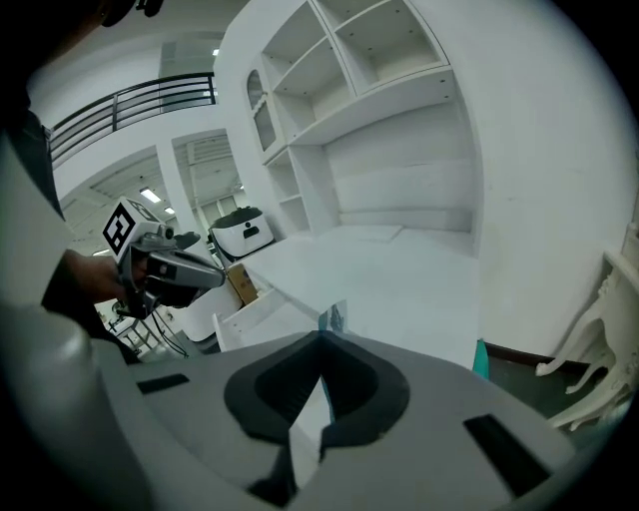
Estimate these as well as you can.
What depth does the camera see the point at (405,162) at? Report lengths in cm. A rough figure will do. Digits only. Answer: 53
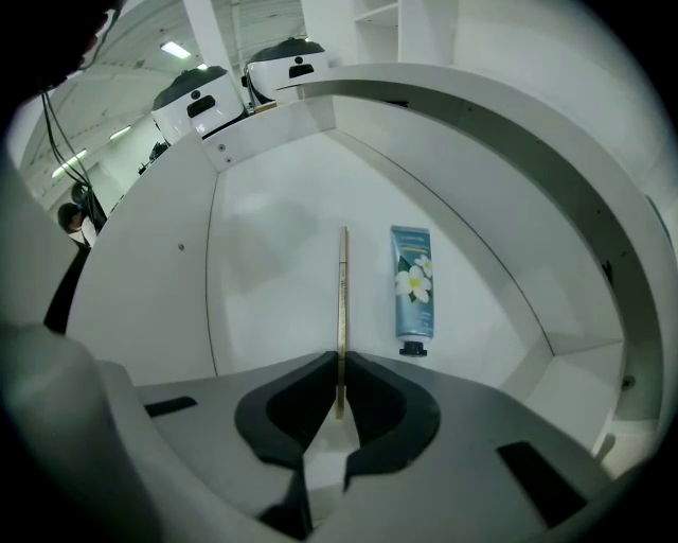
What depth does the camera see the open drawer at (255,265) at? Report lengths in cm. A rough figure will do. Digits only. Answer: 15
